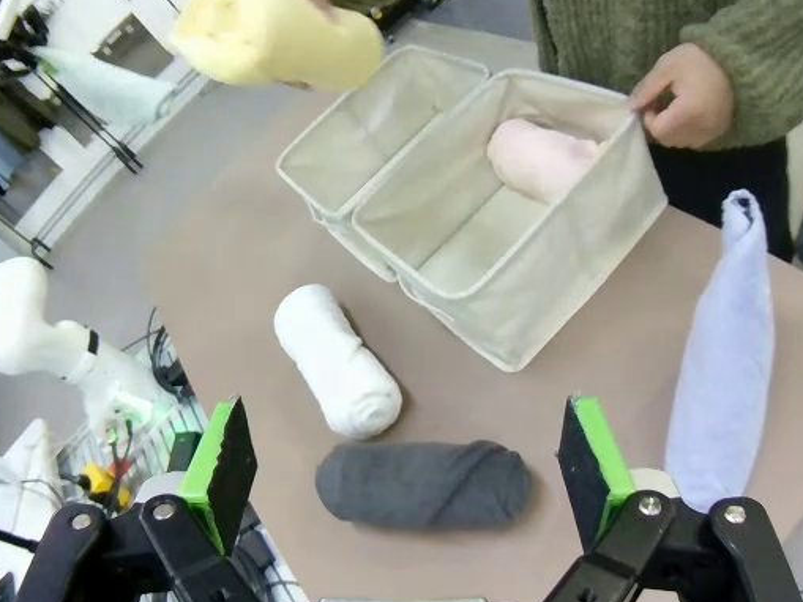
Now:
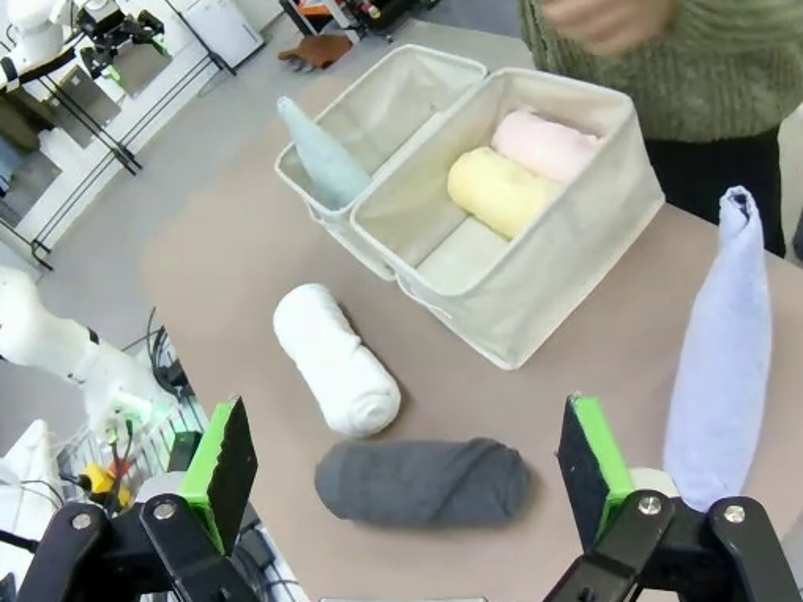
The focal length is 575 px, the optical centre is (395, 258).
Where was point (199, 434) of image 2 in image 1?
[199, 434]
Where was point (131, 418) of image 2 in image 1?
[131, 418]
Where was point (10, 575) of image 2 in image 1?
[9, 575]
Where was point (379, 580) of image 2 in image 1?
[379, 582]
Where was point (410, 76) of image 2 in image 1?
[412, 77]
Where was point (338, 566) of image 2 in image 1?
[338, 568]
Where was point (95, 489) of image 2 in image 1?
[94, 488]
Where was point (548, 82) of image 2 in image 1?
[550, 84]
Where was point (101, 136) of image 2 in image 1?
[102, 135]
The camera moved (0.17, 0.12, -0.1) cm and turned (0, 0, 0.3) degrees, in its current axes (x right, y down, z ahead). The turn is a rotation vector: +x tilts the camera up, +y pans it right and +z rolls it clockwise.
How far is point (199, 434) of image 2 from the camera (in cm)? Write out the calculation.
In image 1: (199, 434)
Lens distortion: too large to triangulate
Estimated depth ≈ 97.3 cm
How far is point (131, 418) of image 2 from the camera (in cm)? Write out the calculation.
In image 1: (131, 418)
Lens distortion: too large to triangulate
Estimated depth ≈ 103.0 cm
